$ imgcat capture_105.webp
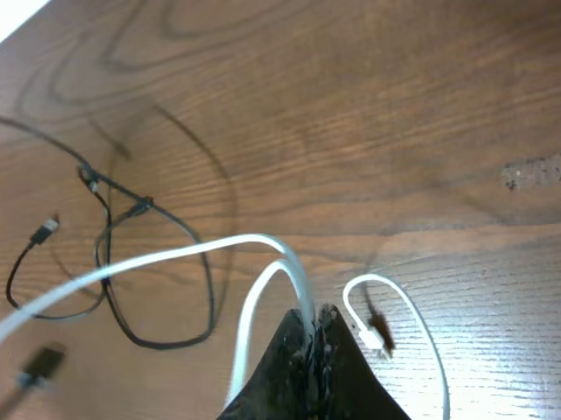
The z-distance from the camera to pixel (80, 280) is 477 millimeters.
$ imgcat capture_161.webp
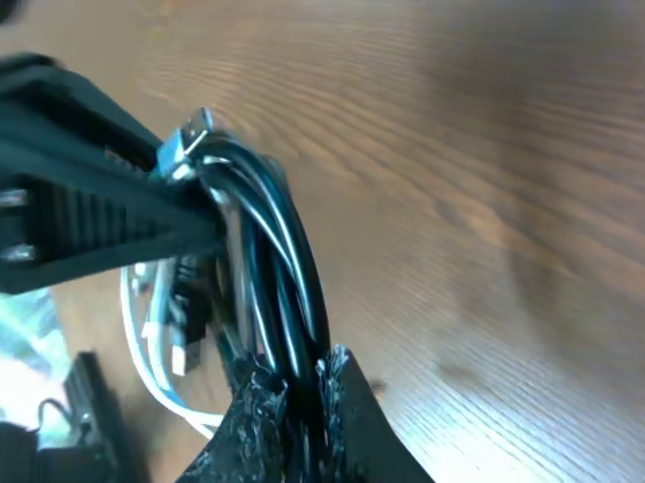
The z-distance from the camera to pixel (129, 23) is 807 millimeters.
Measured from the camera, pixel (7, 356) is 917 millimeters away.
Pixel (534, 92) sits 287 millimeters from the camera.
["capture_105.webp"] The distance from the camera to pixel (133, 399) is 440 millimeters.
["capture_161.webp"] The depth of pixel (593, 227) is 243 millimeters.
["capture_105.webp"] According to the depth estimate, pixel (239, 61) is 321 millimeters from the camera.
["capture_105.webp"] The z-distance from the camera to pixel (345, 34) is 269 millimeters.
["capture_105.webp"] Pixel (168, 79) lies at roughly 367 millimeters from the camera.
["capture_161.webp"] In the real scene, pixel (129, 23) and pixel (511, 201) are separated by 821 millimeters, point to point.
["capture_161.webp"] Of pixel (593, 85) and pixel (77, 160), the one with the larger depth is pixel (593, 85).
